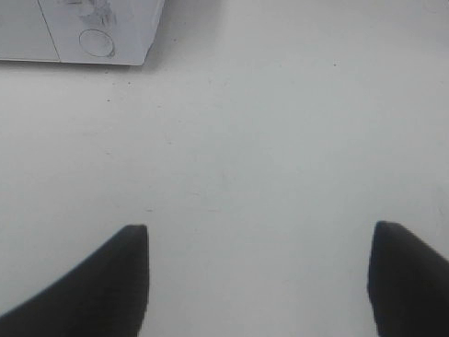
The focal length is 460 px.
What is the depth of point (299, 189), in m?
0.430
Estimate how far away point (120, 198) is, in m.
0.420
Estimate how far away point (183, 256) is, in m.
0.383
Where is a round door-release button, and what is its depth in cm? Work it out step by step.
Location: (97, 43)
Opposite edges: (80, 43), (113, 43)
Size in pixels = 113 - 80 = 33 px
Real size ~ 3.5 cm
Depth = focal length * real size / size in pixels = 460 * 3.5 / 33 = 48.8 cm
